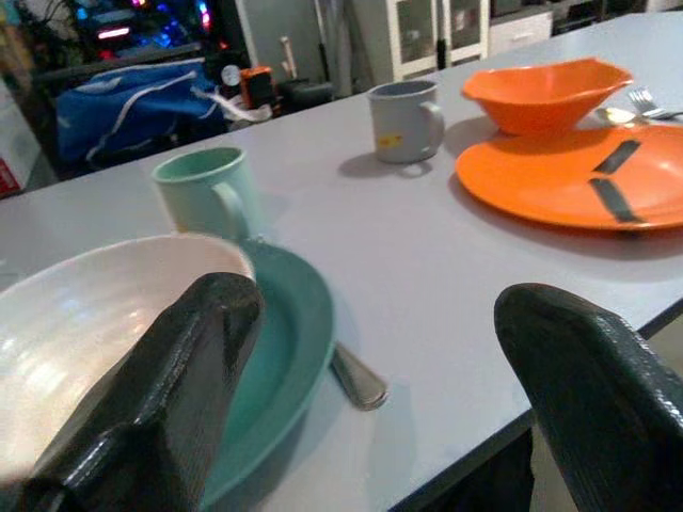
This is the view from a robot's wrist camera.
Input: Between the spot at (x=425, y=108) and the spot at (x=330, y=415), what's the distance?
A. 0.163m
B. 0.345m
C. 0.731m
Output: B
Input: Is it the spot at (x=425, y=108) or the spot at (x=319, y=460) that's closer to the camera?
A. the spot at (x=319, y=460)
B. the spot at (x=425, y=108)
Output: A
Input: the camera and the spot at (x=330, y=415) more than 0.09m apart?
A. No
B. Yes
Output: B
